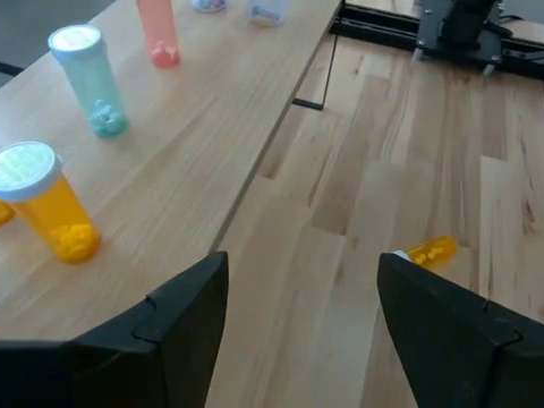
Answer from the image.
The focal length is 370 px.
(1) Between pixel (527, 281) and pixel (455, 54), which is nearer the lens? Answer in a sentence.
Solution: Pixel (527, 281) is closer.
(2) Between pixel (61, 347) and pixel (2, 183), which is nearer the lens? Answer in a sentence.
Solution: Pixel (61, 347) is closer.
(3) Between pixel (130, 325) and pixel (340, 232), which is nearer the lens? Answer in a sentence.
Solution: Pixel (130, 325) is closer.
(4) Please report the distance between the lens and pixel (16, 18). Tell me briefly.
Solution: About 2275 millimetres.
